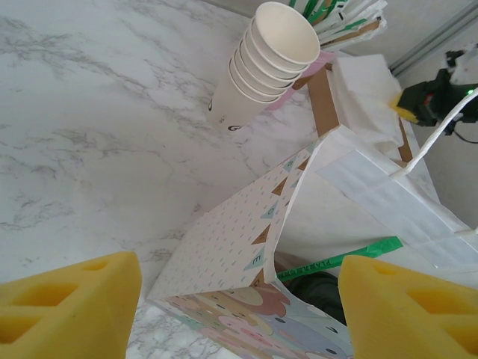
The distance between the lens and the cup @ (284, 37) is 35.1 cm.
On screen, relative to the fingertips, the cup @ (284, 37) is higher.
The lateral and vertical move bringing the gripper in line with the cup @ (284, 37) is 5.0 cm to the right and 5.1 cm up.
